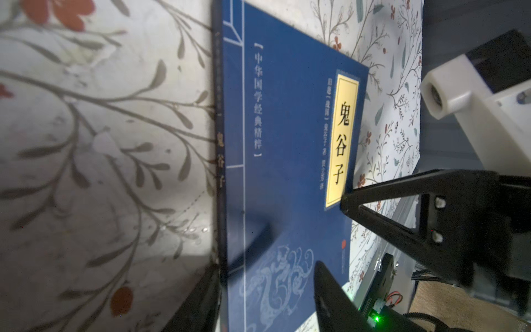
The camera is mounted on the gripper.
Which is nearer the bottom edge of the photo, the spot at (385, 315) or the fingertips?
the spot at (385, 315)

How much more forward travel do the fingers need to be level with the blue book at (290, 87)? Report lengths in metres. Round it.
0.05 m

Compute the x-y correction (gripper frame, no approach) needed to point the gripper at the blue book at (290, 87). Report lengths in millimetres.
right: 14 mm / up: 78 mm

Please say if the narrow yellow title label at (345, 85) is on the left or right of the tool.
right

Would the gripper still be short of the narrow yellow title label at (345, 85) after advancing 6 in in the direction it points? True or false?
false

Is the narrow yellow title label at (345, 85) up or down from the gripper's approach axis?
up

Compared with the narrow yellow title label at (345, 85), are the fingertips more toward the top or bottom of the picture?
bottom

